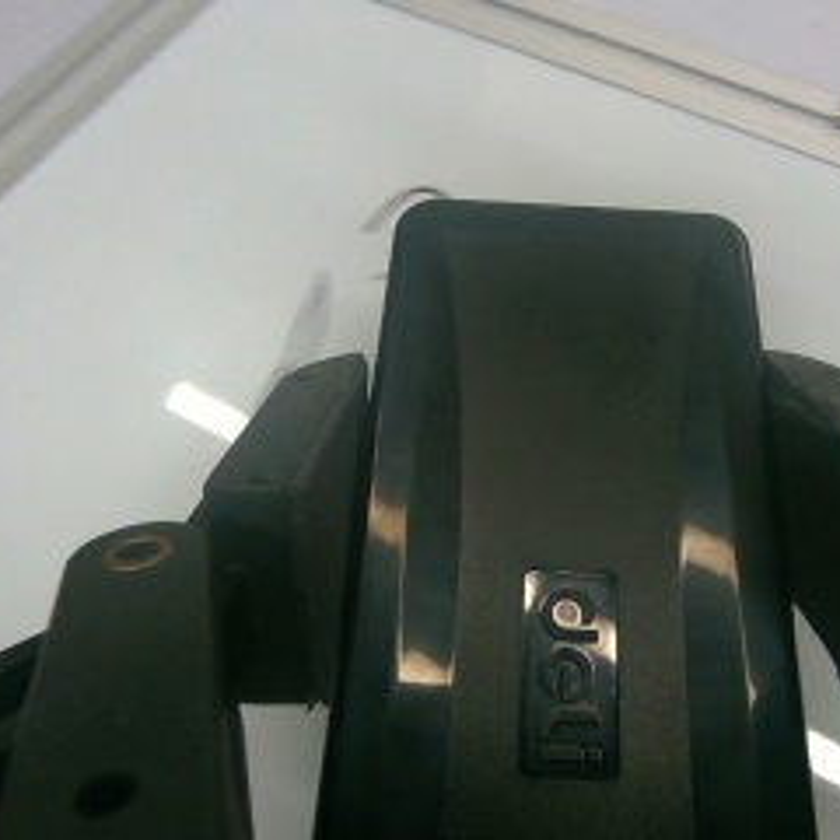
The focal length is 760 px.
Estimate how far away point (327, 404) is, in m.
0.082
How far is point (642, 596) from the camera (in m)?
0.078
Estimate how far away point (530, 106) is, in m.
0.159
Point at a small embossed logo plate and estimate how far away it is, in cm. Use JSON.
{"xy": [572, 680], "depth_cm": 7.3}
